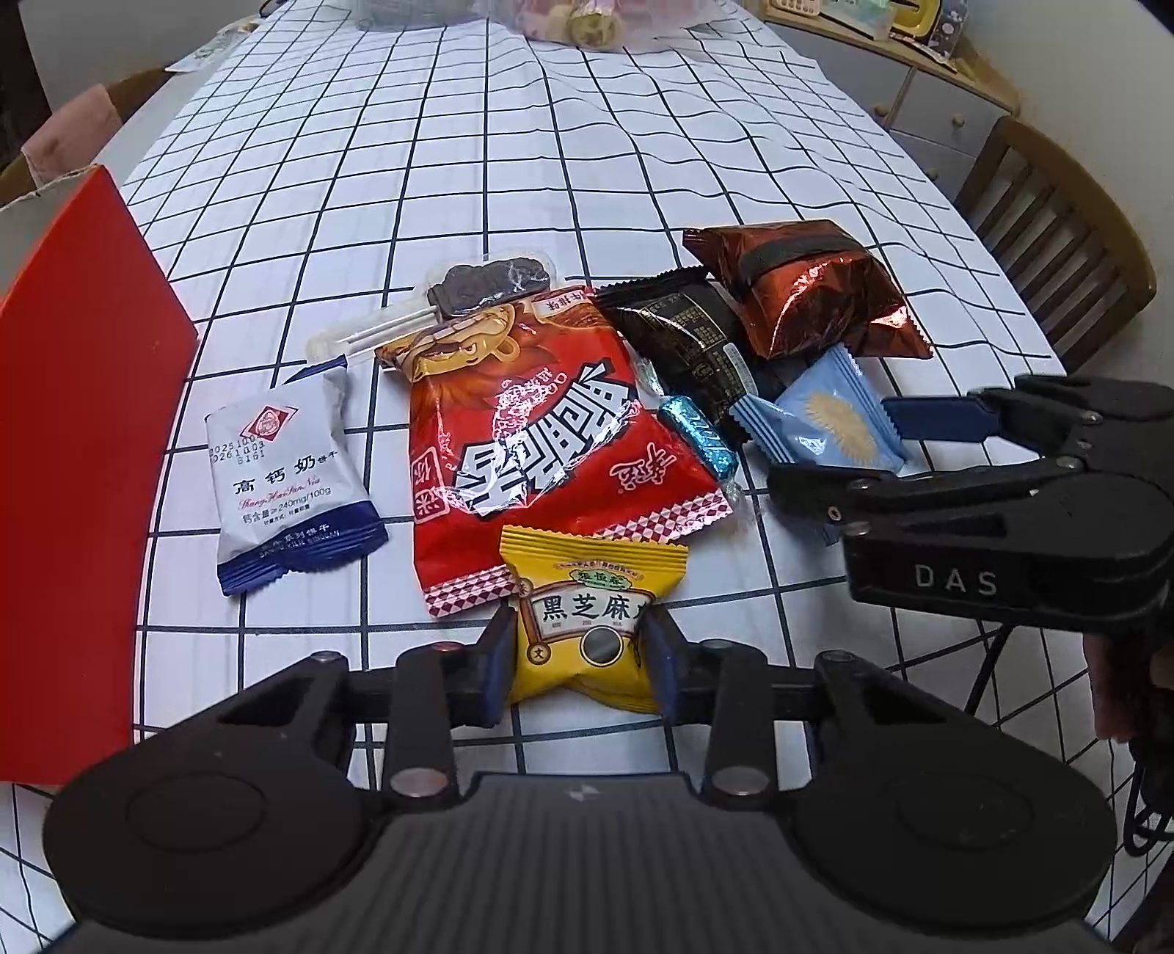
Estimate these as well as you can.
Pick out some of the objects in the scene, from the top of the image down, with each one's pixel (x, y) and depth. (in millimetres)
1. white drawer cabinet: [943, 119], 633 mm
2. shiny brown snack packet: [797, 287], 188 mm
3. black snack packet: [466, 290], 220 mm
4. black snack packet: [697, 346], 191 mm
5. red snack bag: [528, 412], 176 mm
6. blue wrapped candy: [679, 413], 184 mm
7. white blue snack packet: [830, 415], 187 mm
8. white blue snack packet: [290, 495], 167 mm

